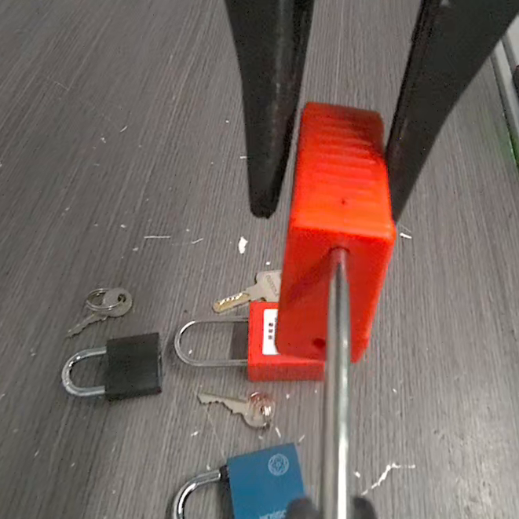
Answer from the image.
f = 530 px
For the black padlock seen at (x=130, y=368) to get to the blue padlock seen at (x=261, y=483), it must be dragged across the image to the right.
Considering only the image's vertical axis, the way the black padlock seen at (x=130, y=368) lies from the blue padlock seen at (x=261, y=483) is up.
